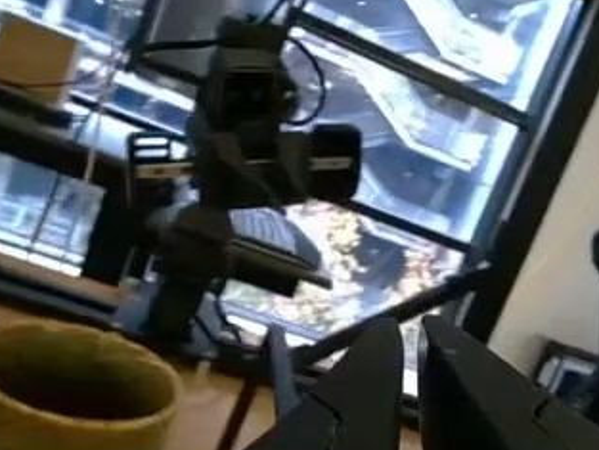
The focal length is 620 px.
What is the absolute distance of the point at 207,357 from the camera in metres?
0.746

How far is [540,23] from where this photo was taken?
3274 mm

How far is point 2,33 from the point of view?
1167 millimetres

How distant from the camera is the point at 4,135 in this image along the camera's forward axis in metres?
1.103

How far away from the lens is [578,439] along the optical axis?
61 millimetres

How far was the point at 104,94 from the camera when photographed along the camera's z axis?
1299 millimetres

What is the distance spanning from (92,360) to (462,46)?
128.25 inches

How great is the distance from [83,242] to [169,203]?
2.067 feet

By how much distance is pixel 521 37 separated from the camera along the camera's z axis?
10.771 ft

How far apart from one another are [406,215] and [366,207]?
0.233 meters

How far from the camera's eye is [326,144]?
0.509 meters

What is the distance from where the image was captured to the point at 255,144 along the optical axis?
0.487 metres

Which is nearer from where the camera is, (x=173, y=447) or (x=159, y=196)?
(x=159, y=196)

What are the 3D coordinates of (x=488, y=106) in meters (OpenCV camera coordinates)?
(1.043, -0.651, 3.336)

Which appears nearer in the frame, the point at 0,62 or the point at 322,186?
the point at 322,186

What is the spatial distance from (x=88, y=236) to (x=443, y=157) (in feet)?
8.609

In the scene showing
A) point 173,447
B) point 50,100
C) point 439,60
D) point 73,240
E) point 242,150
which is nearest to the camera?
point 242,150

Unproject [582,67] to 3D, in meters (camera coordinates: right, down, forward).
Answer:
(0.371, -0.206, 0.785)

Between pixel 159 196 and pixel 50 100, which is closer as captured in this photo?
pixel 159 196

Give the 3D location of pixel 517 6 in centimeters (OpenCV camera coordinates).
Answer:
(117.5, -117.3, 325.6)

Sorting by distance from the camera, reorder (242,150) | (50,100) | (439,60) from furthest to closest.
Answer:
(439,60), (50,100), (242,150)

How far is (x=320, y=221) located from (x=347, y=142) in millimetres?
2805

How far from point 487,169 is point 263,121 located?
313.8 cm
